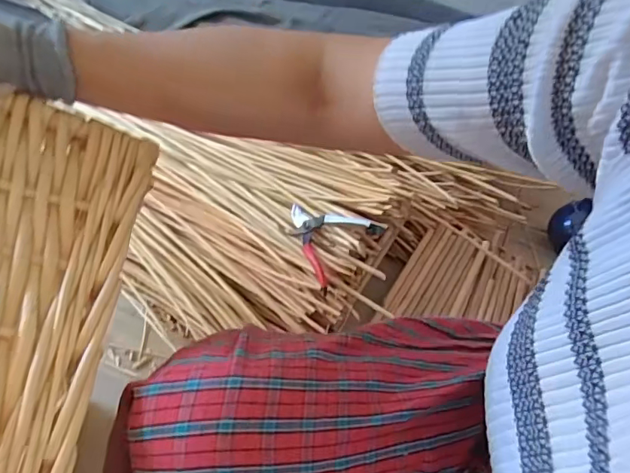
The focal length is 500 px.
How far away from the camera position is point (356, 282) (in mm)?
947

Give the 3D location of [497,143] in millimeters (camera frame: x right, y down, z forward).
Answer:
(109, -56, 296)

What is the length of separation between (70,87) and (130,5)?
4.086 feet

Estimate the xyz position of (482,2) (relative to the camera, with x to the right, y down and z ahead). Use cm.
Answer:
(50.0, -69.5, 147.1)

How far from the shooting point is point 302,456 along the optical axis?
297 mm

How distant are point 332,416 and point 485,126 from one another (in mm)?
201

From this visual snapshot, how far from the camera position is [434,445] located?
355 mm

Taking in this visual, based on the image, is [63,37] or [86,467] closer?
[63,37]

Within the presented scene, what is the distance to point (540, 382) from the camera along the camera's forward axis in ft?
0.869

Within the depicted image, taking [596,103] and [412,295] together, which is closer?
[596,103]

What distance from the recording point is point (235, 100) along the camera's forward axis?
367 mm

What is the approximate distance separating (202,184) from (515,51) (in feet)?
2.614

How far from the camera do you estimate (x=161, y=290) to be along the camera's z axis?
946 mm

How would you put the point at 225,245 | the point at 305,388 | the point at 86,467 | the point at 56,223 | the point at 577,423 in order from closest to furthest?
the point at 577,423, the point at 305,388, the point at 56,223, the point at 86,467, the point at 225,245

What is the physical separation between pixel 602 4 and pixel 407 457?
0.292 metres

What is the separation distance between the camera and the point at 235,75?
0.356m

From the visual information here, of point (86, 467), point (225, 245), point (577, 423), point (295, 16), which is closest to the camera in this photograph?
point (577, 423)

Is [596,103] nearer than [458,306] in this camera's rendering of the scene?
Yes

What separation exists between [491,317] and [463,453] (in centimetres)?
65.4

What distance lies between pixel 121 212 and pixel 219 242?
1.833 ft

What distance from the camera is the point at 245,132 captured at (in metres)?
0.405

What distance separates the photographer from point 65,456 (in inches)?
10.87

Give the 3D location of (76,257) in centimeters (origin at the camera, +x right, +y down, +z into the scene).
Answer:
(-16.4, 1.5, 34.7)
